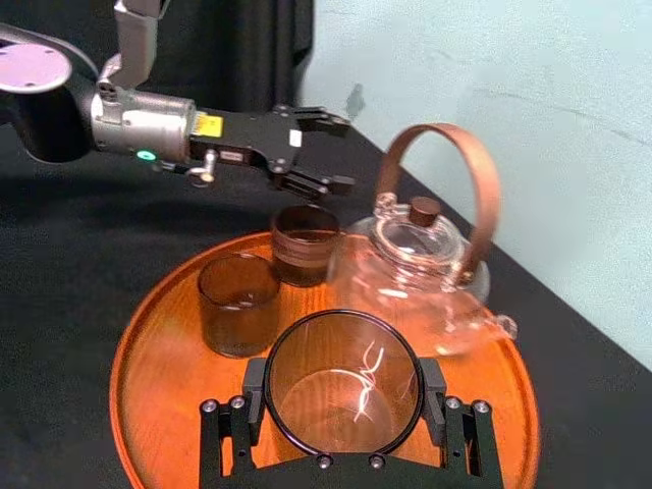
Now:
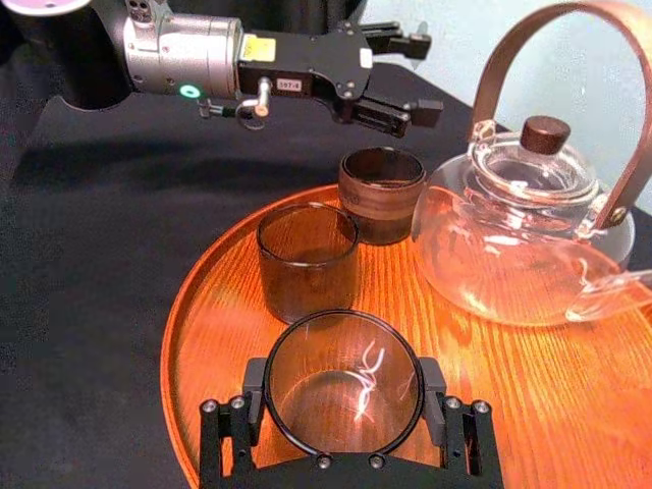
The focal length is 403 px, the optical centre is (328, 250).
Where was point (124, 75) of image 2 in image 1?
[89, 139]
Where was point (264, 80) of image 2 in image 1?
[210, 152]
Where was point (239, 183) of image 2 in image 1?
[183, 226]
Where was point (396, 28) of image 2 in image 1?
[322, 111]
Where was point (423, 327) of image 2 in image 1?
hidden
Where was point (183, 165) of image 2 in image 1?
[131, 206]
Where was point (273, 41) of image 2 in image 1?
[220, 119]
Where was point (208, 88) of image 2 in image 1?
[162, 154]
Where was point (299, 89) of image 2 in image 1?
[239, 159]
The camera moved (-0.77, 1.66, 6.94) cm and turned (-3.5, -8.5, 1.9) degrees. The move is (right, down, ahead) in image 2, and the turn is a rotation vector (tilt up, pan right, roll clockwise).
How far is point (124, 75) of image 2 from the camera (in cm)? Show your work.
Match in image 1: (89, 139)
Lens distortion: small
Corrected for the turn = (89, 139) rotated by (3.5, 8.5, -1.9) degrees = (157, 128)
Parallax in y = 128 - 75 = 53 px
Pixels from centre = 128 - 250 = -122 px
Depth = (focal length · move down - pixels from centre · move ahead) / parallax = (403 · 1.66 - (-122) · 6.94) / 53 = (668.98 - (-846.68)) / 53 = 1515.66 / 53 = 28.6 cm
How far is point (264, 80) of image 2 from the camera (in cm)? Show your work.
Match in image 1: (210, 152)
Lens distortion: small
Corrected for the turn = (210, 152) rotated by (3.5, 8.5, -1.9) degrees = (268, 132)
Parallax in y = 132 - 80 = 52 px
Pixels from centre = 132 - 250 = -118 px
Depth = (focal length · move down - pixels from centre · move ahead) / parallax = (403 · 1.66 - (-118) · 6.94) / 52 = (668.98 - (-818.92)) / 52 = 1487.9 / 52 = 28.6 cm
